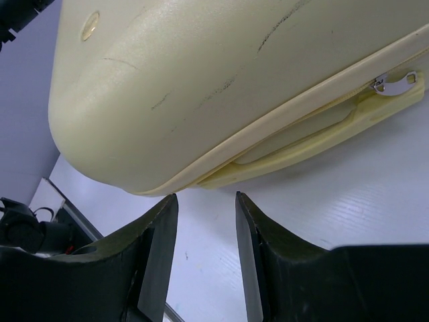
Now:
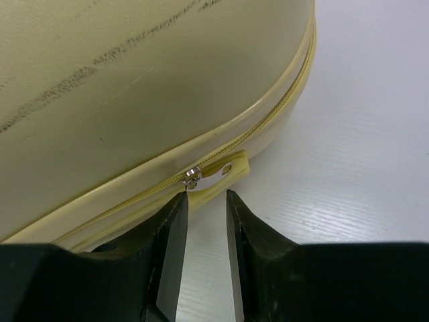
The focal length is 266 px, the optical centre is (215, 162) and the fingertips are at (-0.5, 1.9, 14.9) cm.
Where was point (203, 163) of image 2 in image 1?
[399, 66]
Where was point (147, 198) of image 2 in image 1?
[343, 102]
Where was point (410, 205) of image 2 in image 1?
out of view
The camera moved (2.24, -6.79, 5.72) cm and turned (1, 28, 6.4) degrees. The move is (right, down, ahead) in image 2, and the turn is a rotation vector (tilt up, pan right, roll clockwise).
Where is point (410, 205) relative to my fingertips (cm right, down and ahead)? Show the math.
Same point in image 1: out of view, so can't triangulate
Estimated depth ≈ 22.3 cm
Right of the camera ≈ 16.6 cm
Down from the camera ≈ 3.6 cm
From the fingertips = (right, down, depth) − fingertips = (16.6, 3.6, 22.3) − (-0.5, 1.9, 14.9) = (17.1, 1.7, 7.4) cm
Is that point where the fingertips would close? no
